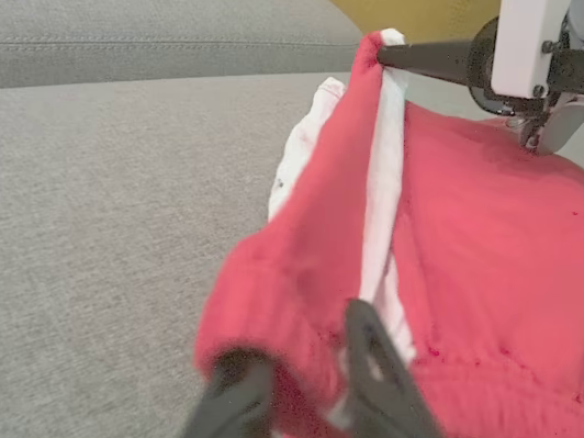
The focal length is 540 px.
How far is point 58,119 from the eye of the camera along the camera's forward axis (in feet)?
0.913

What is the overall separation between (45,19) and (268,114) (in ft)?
0.823

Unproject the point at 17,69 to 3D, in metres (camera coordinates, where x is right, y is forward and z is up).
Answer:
(-0.219, 0.444, 0.118)

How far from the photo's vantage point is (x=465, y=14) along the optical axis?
2.216 feet

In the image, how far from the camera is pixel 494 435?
111mm

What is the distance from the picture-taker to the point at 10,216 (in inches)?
7.91

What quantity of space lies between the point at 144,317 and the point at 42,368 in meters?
0.035

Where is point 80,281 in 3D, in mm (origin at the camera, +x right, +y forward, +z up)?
(-71, 182, -21)

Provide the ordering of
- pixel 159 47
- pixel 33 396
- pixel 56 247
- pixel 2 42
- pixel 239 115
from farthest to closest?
pixel 159 47, pixel 2 42, pixel 239 115, pixel 56 247, pixel 33 396

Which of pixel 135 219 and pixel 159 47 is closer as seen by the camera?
pixel 135 219

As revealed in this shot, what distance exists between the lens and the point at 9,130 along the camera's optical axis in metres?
0.260

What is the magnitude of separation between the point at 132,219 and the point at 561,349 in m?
0.159

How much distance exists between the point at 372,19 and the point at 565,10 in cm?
53.7

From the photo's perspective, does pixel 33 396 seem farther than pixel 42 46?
No

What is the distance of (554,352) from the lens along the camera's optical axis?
0.134 meters

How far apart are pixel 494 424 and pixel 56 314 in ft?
0.433

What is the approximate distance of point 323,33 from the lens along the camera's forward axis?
2.094ft

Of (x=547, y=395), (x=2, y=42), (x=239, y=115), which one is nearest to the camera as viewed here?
(x=547, y=395)

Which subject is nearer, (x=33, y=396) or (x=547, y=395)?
(x=547, y=395)

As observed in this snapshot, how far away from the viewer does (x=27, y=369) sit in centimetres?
15.1

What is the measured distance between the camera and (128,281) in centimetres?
18.7

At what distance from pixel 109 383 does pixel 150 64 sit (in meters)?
0.413

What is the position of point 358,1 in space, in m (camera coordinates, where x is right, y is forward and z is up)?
(0.091, 0.759, 0.294)
